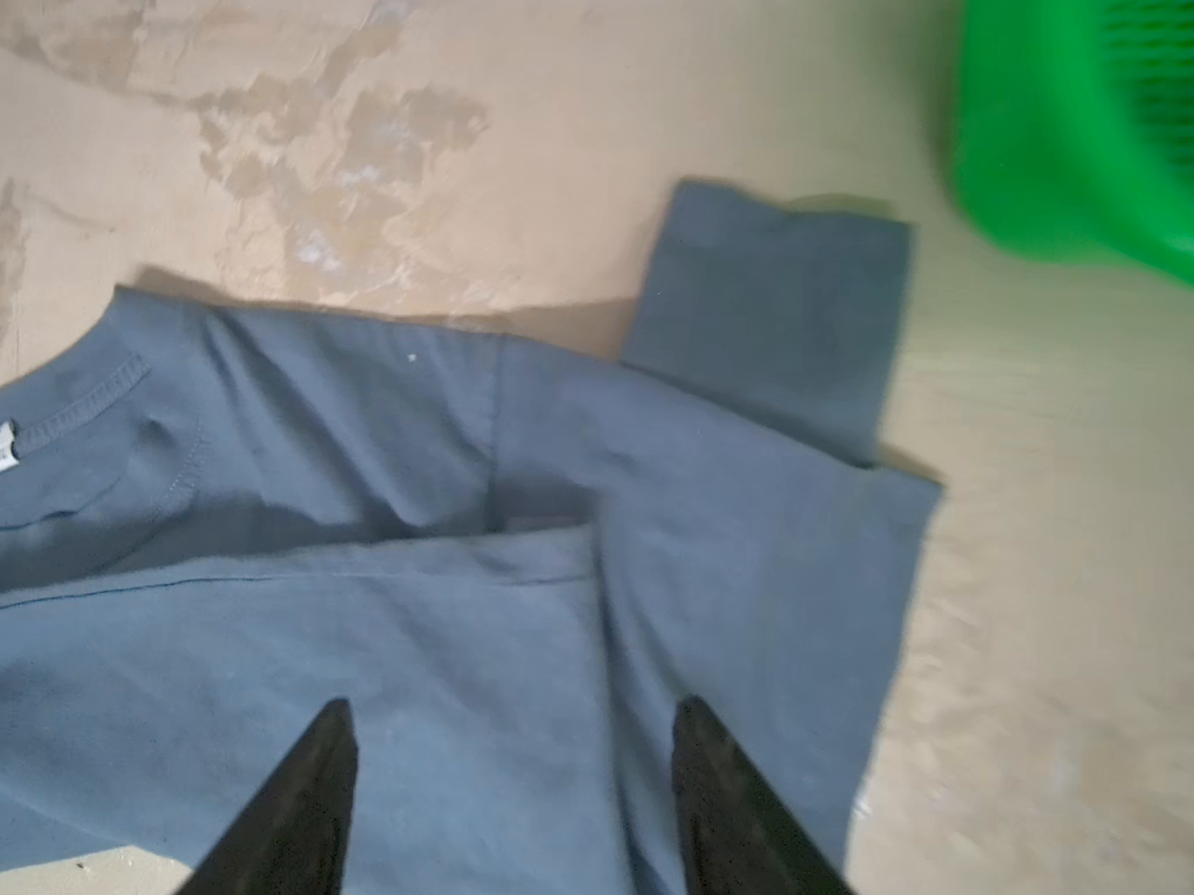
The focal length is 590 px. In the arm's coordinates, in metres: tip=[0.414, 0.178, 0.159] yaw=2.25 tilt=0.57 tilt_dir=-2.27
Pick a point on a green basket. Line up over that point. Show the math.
Green basket: pixel (1119, 150)
Going straight down, the gripper lands at: (544, 609)
Offset right in the picture ≈ 0.130 m
Offset up in the picture ≈ 0.107 m
Picture right, in the arm's axes = (cos(yaw), sin(yaw)) = (cos(2.25), sin(2.25)) = (-0.628, 0.778)
Picture up, in the arm's axes = (-sin(yaw), cos(yaw)) = (-0.778, -0.628)
Move = offset right × picture right + offset up × picture up = 0.130 × (-0.628, 0.778) + 0.107 × (-0.778, -0.628) = (-0.165, 0.034) m
New position = tip + move = (0.414, 0.178) + (-0.165, 0.034) = (0.249, 0.212) m
Length of the move = √((-0.165)² + 0.034²) = 0.168 m
Lined up to begin with (within 0.02 m)? 0.168 ≥ 0.02, so no
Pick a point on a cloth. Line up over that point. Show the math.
Cloth: pixel (57, 629)
Going straight down, the gripper lands at: (544, 609)
Offset right in the picture ≈ -0.192 m
Offset up in the picture ≈ -0.016 m
Picture right, in the arm's axes = (cos(yaw), sin(yaw)) = (cos(2.25), sin(2.25)) = (-0.628, 0.778)
Picture up, in the arm's axes = (-sin(yaw), cos(yaw)) = (-0.778, -0.628)
Move = offset right × picture right + offset up × picture up = -0.192 × (-0.628, 0.778) + (-0.016) × (-0.778, -0.628) = (0.133, -0.139) m
New position = tip + move = (0.414, 0.178) + (0.133, -0.139) = (0.547, 0.039) m
Length of the move = √(0.133² + (-0.139)²) = 0.192 m
Lined up to begin with (within 0.02 m)? 0.192 ≥ 0.02, so no
